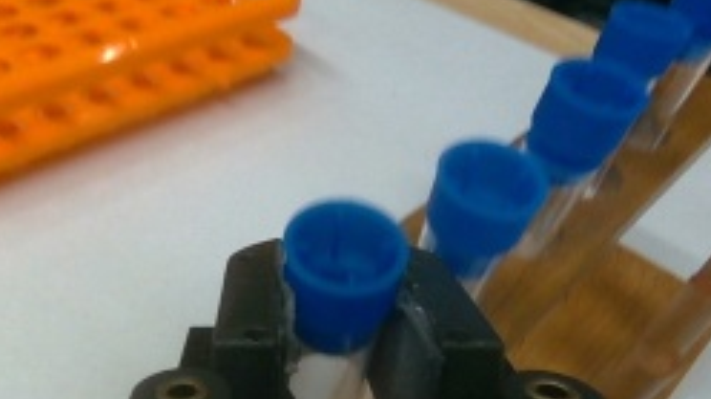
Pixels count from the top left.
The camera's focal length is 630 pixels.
Query: If the image were flipped left-to-right, on which side of the blue cap at <342, 242> would the blue-capped tube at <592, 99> be, right or left?
[A] left [B] right
Result: [A]
Query: Sweeping your eyes across this photo in one direction, from which side, right or left, should you start so that the blue cap at <342, 242> is seen before the blue-capped tube?
[A] right [B] left
Result: [B]
Query: After a quarter turn clockwise of the image, which of the blue cap at <342, 242> or the blue-capped tube lies closer to the right edge?
[A] the blue cap [B] the blue-capped tube
Result: [B]
